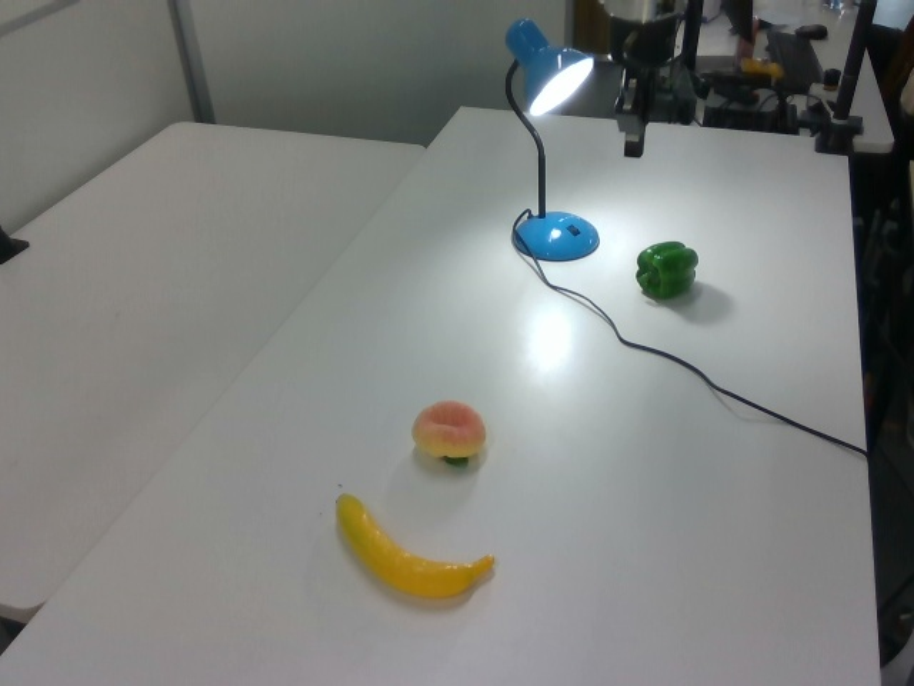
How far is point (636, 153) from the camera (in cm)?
107.3
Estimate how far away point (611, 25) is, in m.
0.98
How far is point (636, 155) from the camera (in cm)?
107.5
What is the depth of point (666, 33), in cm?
96.3
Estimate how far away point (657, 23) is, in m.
0.96
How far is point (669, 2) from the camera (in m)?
0.93
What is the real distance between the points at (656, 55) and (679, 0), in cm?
6.0
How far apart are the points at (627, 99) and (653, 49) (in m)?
0.06
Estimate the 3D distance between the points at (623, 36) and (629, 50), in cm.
1.7
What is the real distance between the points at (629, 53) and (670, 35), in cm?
4.9
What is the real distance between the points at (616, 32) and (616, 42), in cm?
1.1
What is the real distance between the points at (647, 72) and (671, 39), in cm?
4.9
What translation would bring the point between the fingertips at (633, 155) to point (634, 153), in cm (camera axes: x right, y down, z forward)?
-0.2, 0.2, -1.8
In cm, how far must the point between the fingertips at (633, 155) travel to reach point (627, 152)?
1.8
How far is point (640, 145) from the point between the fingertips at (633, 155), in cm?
2.2
